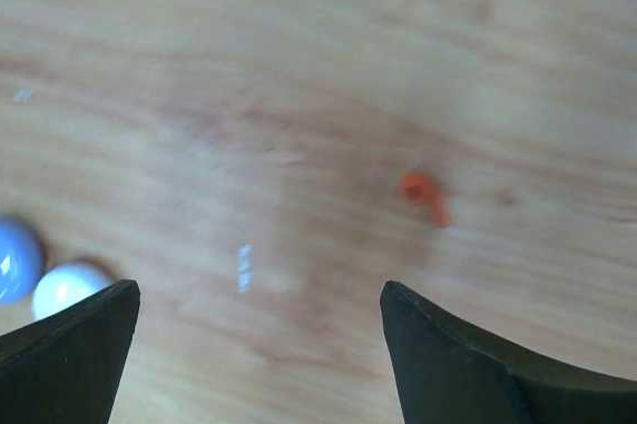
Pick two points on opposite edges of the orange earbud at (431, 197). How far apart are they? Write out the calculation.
Actual size ≈ 2.7 cm
Endpoints: (406, 176), (449, 213)
Size in the image = √((449 - 406)² + (213 - 176)²) = 57 px
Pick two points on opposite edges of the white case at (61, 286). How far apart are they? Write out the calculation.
Actual size ≈ 4.3 cm
Endpoints: (31, 302), (99, 268)
Size in the image = √((99 - 31)² + (302 - 268)²) = 76 px
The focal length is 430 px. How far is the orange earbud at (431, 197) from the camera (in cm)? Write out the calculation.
Depth = focal length · actual size / size in the image = 430 · 2.7 / 57 = 20.4 cm
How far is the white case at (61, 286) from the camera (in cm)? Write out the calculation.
Depth = focal length · actual size / size in the image = 430 · 4.3 / 76 = 24.3 cm
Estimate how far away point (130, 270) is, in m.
0.25
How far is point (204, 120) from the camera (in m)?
0.22
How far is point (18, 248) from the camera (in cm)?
24.1
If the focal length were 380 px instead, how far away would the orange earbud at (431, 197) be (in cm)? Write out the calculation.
Depth = focal length · actual size / size in the image = 380 · 2.7 / 57 = 18.0 cm
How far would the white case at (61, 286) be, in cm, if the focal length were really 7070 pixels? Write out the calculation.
Depth = focal length · actual size / size in the image = 7070 · 4.3 / 76 = 400.0 cm
